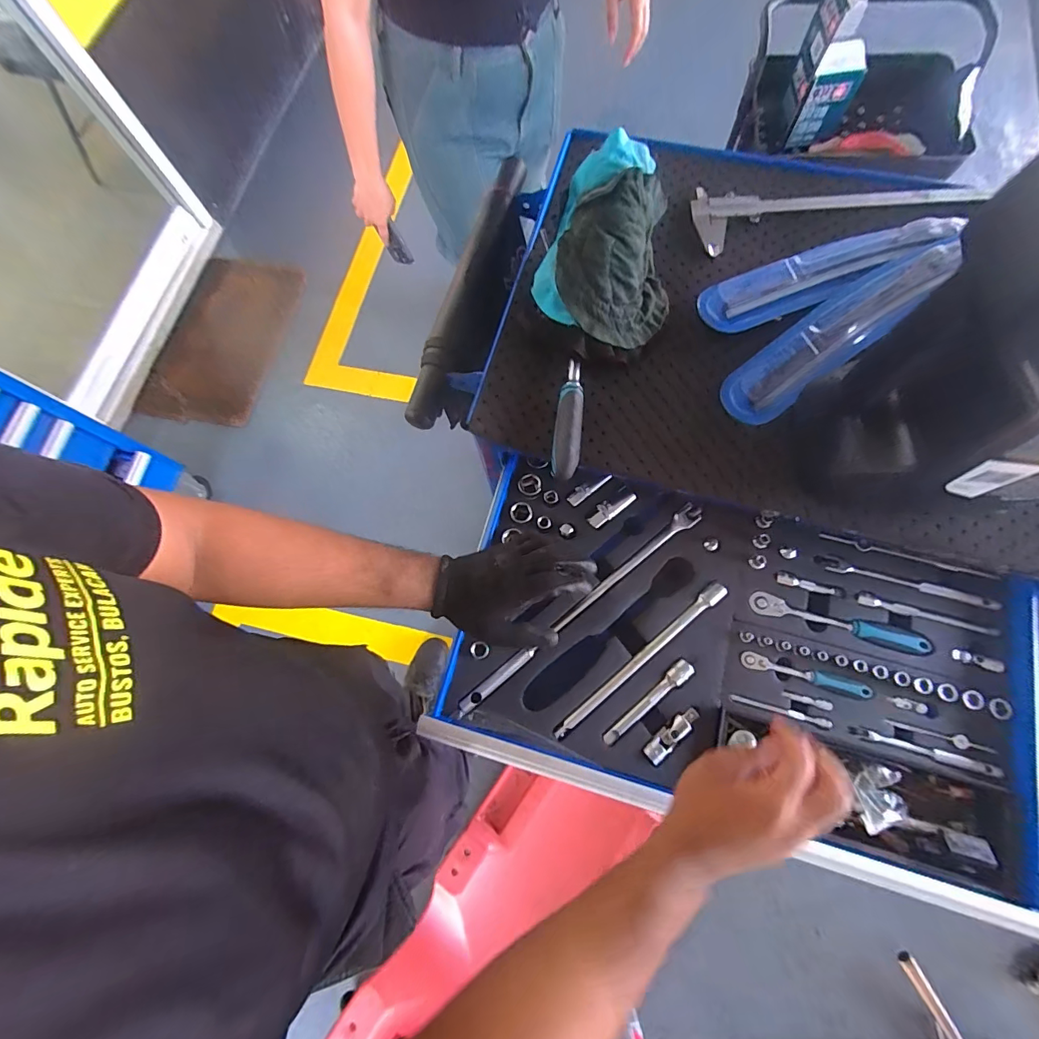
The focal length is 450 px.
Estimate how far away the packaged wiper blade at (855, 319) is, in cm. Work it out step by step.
Endpoints: (729, 415), (958, 238)
Actual size: about 31.8 cm
Size in pixels = sqrt((958 - 729)^2 + (415 - 238)^2) = 289 px
Depth = focal length * actual size / size in pixels = 450 * 31.8 / 289 = 49.5 cm
